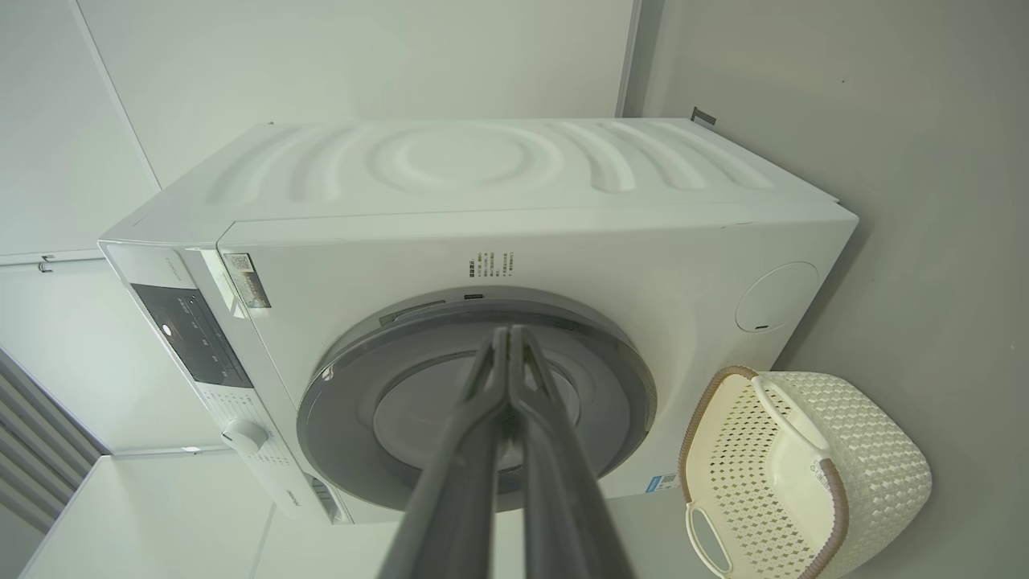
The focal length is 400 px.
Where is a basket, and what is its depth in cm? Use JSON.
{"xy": [780, 465], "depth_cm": 59.6}
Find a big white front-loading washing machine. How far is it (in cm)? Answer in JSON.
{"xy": [326, 262], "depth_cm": 37.9}
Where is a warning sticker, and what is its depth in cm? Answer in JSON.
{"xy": [666, 481], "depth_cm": 71.9}
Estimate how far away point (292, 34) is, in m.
0.75
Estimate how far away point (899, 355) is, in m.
0.42
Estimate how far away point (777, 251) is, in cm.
43.1
